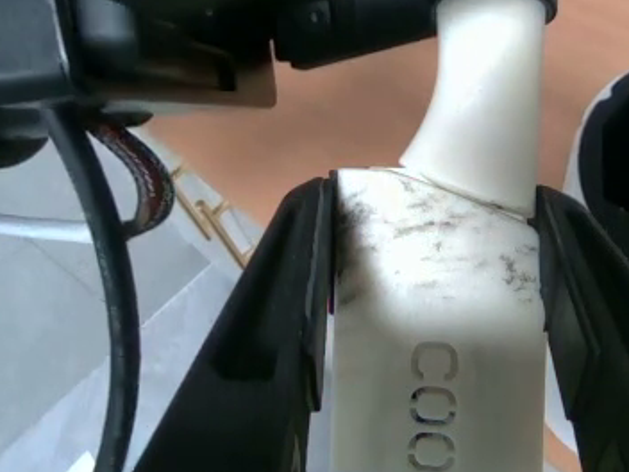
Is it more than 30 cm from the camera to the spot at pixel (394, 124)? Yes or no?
yes
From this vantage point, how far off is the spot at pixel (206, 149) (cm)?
59 cm
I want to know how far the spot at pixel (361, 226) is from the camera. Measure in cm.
13 cm
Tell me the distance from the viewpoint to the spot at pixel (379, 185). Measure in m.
0.13 m
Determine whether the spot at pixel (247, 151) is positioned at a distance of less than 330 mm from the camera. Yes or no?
no
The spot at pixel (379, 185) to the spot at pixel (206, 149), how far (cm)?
48 cm
